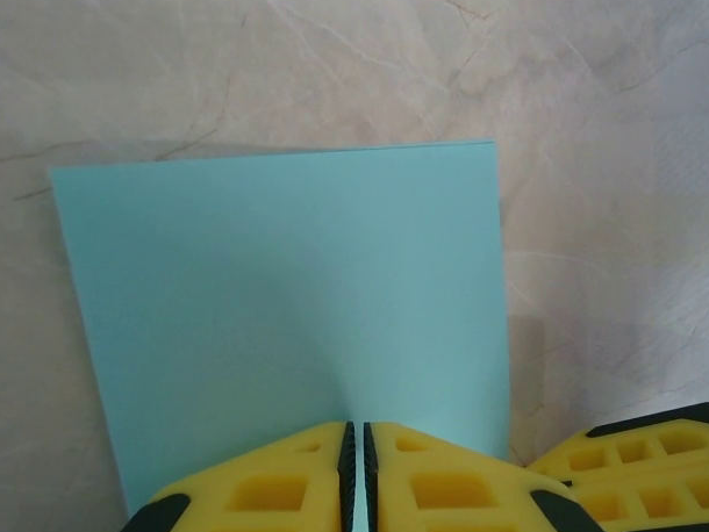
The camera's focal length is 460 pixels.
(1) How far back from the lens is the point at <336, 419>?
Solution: 9.1 cm
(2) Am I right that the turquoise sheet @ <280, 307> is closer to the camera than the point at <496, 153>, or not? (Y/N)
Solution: Y
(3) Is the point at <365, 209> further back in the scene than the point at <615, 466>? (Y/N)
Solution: N
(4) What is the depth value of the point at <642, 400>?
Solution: 18.6 cm
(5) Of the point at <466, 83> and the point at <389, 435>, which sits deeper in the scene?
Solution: the point at <466, 83>
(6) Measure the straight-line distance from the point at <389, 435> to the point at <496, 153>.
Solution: 7.4 cm
